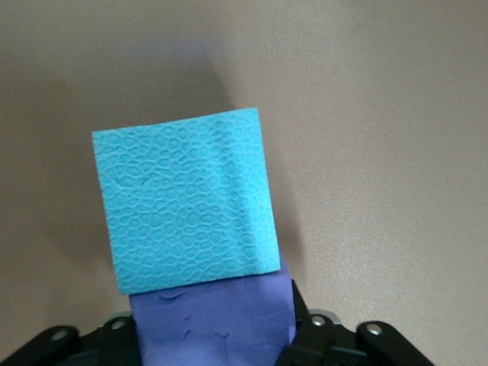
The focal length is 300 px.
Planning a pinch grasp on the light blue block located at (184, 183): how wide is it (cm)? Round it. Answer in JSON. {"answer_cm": 6}
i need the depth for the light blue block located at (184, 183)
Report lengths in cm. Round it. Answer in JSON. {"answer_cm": 10}
